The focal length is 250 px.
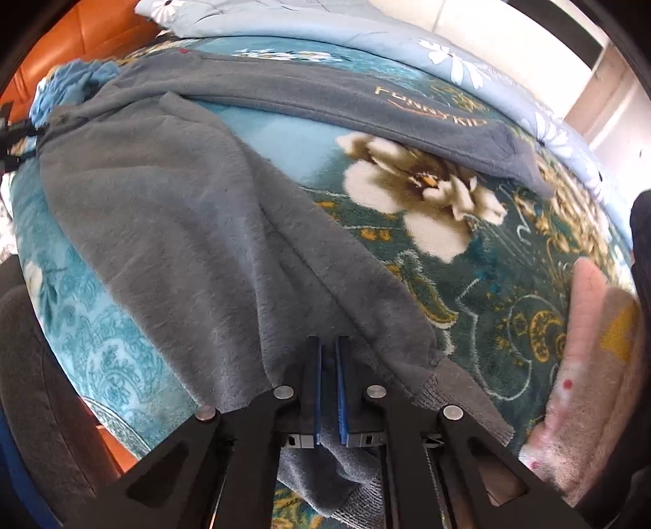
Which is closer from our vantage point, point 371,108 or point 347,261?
point 347,261

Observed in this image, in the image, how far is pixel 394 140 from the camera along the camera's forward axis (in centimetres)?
20.2

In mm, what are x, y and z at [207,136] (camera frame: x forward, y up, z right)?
(153, 110, -90)

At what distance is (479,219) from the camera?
177 millimetres

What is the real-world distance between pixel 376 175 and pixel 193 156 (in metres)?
0.141

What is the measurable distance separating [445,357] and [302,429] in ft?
0.294

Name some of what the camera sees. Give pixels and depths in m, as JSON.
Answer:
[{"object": "grey pants", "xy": [195, 211], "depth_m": 0.136}]

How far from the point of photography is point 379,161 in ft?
0.608

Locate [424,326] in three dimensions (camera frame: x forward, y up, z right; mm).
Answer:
(121, -25, 52)

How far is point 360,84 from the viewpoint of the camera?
252mm

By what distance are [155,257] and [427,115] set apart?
0.305 metres

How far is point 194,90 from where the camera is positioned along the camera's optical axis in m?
0.195

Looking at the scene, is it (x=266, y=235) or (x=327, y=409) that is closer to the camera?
(x=327, y=409)

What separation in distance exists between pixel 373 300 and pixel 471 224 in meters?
0.119

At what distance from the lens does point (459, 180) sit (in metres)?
0.194

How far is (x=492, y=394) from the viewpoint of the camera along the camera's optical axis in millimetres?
120

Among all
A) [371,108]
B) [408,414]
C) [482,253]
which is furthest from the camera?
[371,108]

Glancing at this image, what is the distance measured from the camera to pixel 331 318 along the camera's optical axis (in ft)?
0.399
